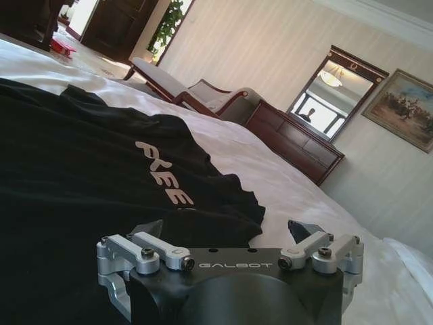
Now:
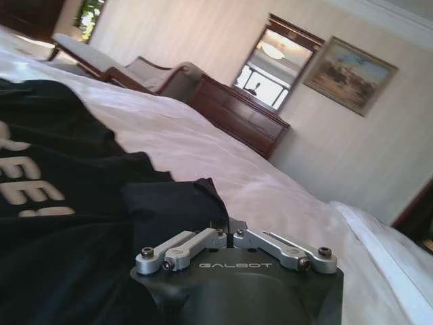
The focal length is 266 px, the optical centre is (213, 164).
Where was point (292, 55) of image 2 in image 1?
[350, 83]
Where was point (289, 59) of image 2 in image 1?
[347, 87]
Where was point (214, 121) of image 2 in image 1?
[267, 145]
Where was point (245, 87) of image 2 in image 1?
[298, 113]
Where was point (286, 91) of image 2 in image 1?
[342, 120]
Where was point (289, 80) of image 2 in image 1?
[345, 108]
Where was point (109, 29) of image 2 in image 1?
[178, 54]
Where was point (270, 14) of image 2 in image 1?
[331, 46]
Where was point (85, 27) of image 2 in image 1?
[156, 51]
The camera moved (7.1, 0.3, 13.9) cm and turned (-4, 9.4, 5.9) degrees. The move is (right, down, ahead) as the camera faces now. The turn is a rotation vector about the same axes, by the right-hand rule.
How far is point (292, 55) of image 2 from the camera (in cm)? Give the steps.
Match in image 1: (350, 83)
Lens distortion: small
Without the rotation = (350, 83) rotated by (4, -9.4, -5.9) degrees = (292, 57)
Disparity in y = 57 - 55 = 2 px, too small to triangulate
Estimated depth ≈ 309.7 cm
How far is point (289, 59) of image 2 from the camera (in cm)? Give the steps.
Match in image 1: (347, 87)
Lens distortion: small
Without the rotation = (347, 87) rotated by (4, -9.4, -5.9) degrees = (290, 61)
Disparity in y = 61 - 59 = 2 px, too small to triangulate
Estimated depth ≈ 311.5 cm
